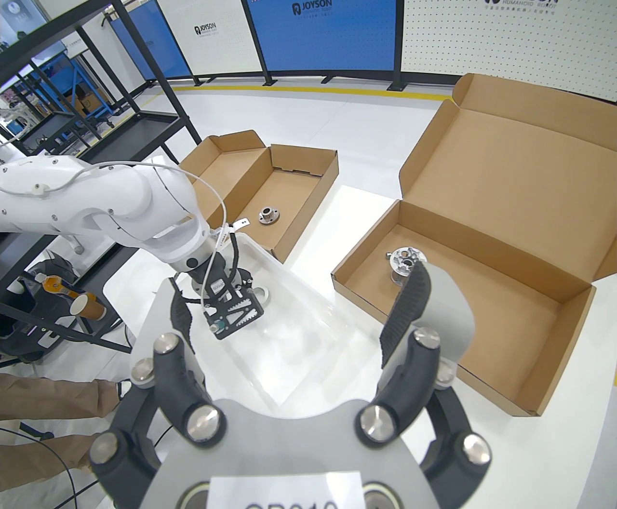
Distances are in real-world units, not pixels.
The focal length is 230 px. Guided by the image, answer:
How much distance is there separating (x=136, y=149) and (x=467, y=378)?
945mm

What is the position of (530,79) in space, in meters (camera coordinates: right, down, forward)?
(1.331, -1.015, 1.169)

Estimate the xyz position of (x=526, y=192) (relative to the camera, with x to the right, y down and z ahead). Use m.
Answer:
(0.366, -0.102, 0.349)

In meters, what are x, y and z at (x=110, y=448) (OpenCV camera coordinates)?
(-0.052, 0.053, 0.061)

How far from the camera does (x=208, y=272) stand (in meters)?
0.310

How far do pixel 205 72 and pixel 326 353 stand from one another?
330.0 centimetres

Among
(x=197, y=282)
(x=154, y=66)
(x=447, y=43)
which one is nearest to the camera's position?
(x=197, y=282)

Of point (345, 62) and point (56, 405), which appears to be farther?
point (345, 62)

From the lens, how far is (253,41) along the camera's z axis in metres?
1.954

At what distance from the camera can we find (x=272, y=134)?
172.6 cm

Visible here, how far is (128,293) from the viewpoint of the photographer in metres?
0.565

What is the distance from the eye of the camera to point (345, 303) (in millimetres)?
431

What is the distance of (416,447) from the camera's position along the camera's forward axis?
30.4 cm

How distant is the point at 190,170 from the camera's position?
0.708m

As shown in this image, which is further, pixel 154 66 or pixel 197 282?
pixel 154 66

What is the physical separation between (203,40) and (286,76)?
1002 millimetres

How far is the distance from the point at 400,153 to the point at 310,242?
113.4 cm

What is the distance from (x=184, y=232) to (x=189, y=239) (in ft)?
0.038

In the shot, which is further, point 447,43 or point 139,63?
point 139,63

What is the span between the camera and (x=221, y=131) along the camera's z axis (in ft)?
6.356

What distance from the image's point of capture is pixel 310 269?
1.602 feet

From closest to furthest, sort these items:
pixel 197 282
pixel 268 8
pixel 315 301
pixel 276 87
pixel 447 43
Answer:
pixel 197 282 → pixel 315 301 → pixel 447 43 → pixel 268 8 → pixel 276 87

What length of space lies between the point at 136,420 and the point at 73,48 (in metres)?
3.795
